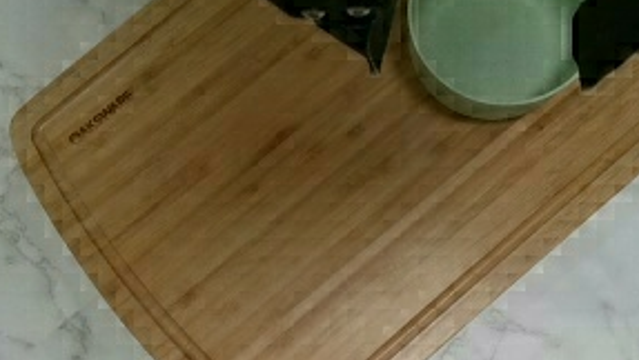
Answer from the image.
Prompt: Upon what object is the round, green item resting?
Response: The round, green item is resting on the wooden board.

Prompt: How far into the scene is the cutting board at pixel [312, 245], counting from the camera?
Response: approximately 17.2 inches

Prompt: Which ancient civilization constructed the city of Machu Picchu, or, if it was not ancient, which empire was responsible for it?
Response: The Inca Empire

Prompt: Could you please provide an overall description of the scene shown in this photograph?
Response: A wooden cutting board with a groove along its border lies on a pale, marble-patterned surface. A round, light green dish rests near the top of the view, and dark gripper fingers extend in from the upper edge.

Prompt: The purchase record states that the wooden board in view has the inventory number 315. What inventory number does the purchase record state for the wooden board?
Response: Number 315

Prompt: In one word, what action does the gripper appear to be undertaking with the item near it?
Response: Grasping

